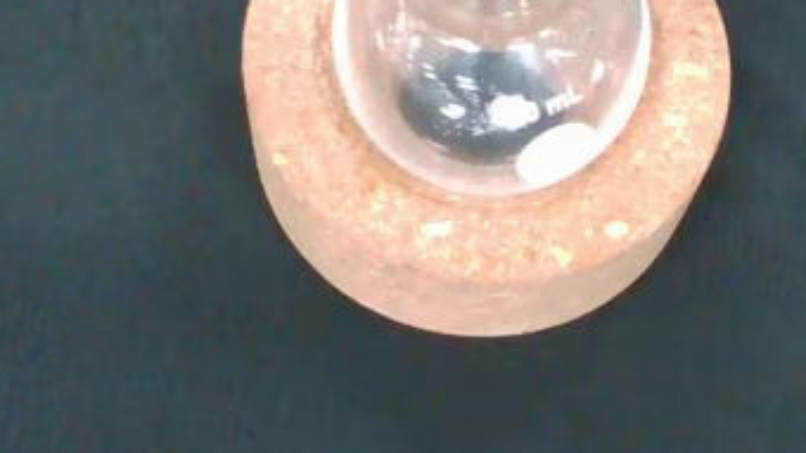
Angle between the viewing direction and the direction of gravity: 22 deg
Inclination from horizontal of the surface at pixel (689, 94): 10 deg
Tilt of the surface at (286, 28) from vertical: 78 deg
